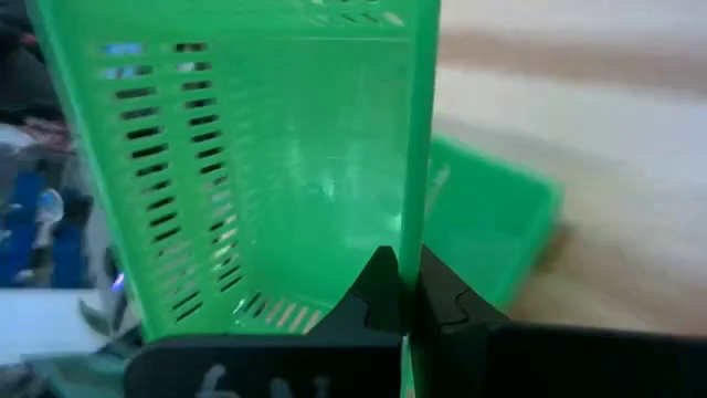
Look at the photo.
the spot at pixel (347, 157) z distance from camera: 18 centimetres
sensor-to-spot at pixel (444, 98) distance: 33 centimetres
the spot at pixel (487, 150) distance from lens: 29 centimetres
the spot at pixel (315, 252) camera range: 20 centimetres
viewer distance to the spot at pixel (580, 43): 25 centimetres
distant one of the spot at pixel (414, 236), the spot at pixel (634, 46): the spot at pixel (634, 46)
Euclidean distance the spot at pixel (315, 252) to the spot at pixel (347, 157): 6 centimetres
